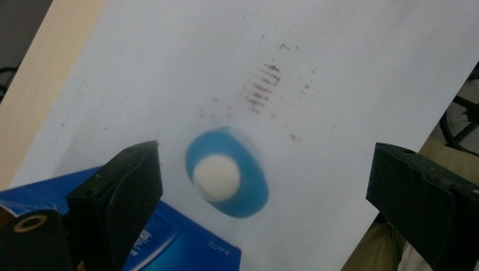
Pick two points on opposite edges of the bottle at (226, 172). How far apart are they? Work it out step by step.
True size: about 7.9 cm
Edges: (206, 133), (248, 215)
Apparent size = sqrt((248 - 206)^2 + (215 - 133)^2) = 92 px
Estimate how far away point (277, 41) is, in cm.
35.1
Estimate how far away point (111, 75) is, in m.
0.368
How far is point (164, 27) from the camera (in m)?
0.360
